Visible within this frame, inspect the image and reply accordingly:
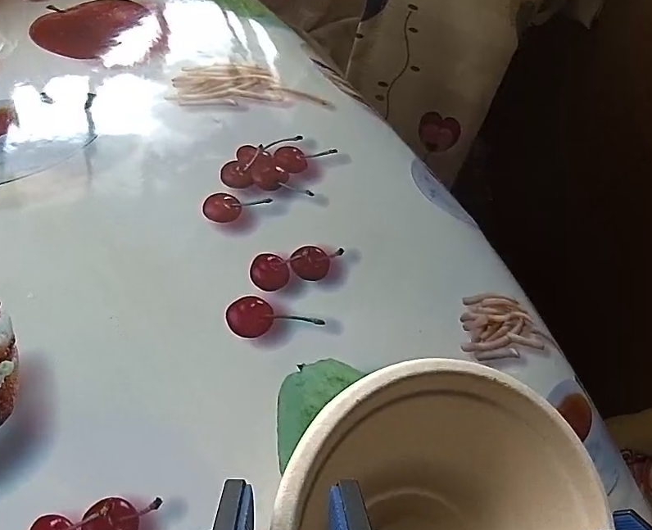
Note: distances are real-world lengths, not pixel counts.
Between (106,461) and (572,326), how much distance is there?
89.2cm

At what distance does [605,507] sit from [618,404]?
2.701 feet

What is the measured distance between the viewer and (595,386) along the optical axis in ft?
2.759

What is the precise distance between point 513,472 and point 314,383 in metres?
0.084

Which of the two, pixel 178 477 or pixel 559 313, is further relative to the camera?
pixel 559 313

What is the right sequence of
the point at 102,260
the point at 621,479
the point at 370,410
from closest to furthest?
the point at 370,410 < the point at 102,260 < the point at 621,479

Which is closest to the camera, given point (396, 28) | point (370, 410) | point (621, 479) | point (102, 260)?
point (370, 410)

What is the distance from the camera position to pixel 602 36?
0.706 meters

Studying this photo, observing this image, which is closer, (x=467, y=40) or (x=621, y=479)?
(x=621, y=479)

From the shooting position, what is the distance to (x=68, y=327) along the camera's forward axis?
165 mm

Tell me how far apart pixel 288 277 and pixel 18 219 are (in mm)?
120

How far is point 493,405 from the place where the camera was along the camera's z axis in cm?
16.6

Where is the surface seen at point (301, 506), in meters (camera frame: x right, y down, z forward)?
(-0.006, 0.061, 0.116)

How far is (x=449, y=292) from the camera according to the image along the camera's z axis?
24.9 centimetres

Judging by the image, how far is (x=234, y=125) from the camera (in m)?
0.262

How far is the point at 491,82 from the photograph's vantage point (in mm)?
456

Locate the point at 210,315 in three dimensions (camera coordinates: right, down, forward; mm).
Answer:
(-45, 19, 193)

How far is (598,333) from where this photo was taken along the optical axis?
2.707 feet

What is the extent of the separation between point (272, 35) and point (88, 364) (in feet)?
0.865

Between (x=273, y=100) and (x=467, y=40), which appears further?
(x=467, y=40)

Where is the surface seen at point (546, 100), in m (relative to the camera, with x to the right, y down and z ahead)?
(0.390, -0.307, 0.805)

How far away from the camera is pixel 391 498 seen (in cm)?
16.1

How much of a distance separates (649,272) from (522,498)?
0.758 metres
